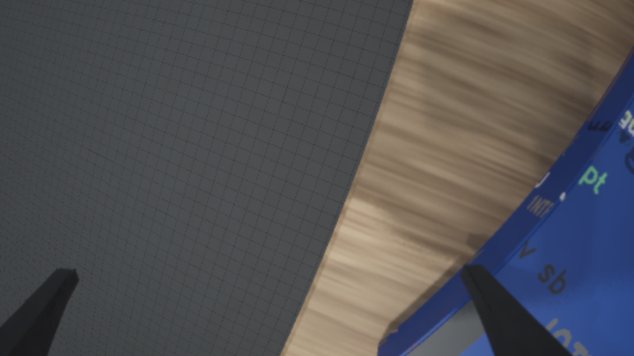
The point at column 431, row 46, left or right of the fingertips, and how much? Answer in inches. The TCP must translate sideways to align with the point at column 431, row 46, by 2.2 inches right.
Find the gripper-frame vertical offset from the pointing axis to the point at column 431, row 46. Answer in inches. To bring the jaws onto the point at column 431, row 46 vertically in the wrist view, the gripper should travel 2.1 inches up.
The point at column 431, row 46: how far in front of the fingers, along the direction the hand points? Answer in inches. Only counting the approach direction, the point at column 431, row 46 is forward of the fingertip plane by 2.1 inches.
